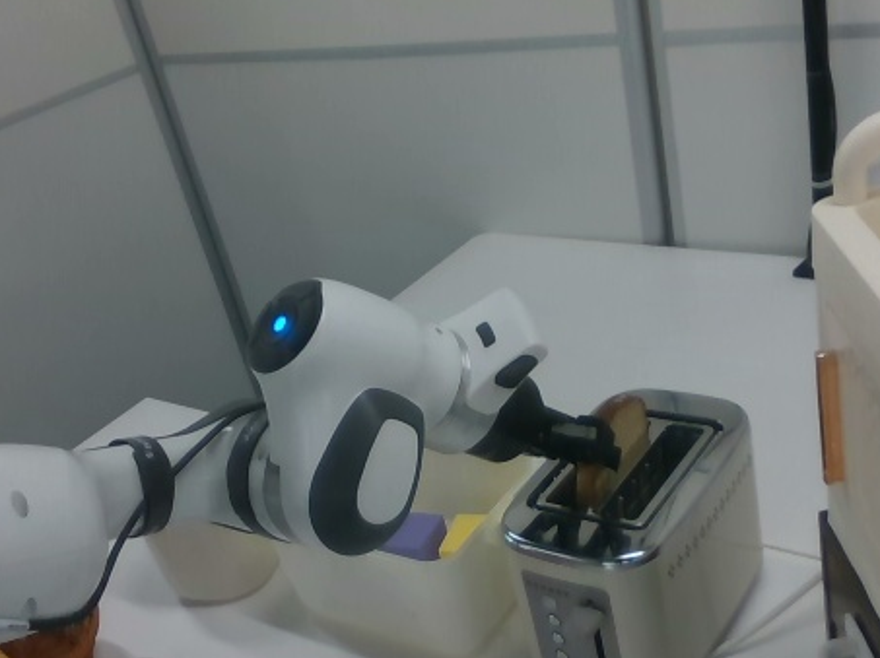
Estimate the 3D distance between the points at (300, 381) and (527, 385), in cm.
21.5
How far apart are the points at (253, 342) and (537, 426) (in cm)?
23.7
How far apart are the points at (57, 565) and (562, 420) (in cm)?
42.8
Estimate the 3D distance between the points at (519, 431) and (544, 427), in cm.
2.6
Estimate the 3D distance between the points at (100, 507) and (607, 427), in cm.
42.4
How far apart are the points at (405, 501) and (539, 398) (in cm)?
17.1
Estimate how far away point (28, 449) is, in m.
0.640
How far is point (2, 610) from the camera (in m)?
0.602
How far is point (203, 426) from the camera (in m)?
0.843
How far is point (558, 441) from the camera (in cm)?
91.6
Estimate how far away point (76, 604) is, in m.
0.638
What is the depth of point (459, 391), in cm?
82.5
